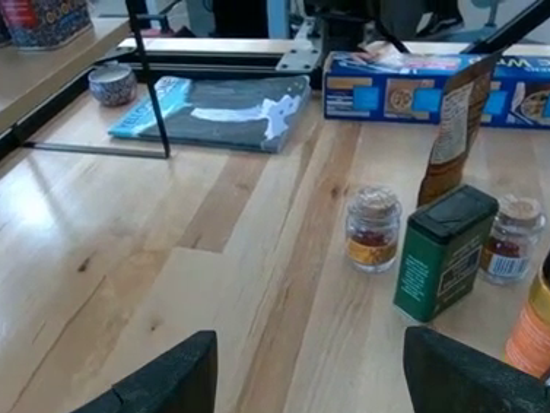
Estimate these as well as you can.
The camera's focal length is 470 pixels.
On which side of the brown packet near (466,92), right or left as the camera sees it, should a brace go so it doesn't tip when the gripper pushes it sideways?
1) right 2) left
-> 1)
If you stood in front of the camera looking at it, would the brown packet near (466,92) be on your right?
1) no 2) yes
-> 1)
